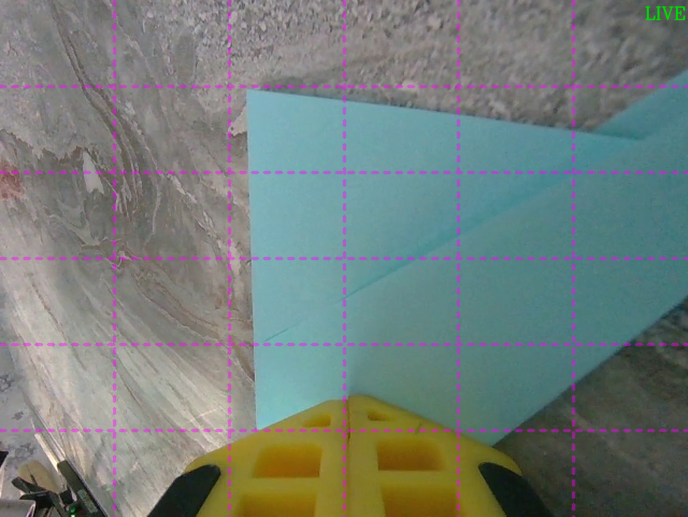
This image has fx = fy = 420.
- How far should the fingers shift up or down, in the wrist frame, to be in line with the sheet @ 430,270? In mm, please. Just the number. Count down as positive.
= -40
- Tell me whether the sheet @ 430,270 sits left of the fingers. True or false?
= false
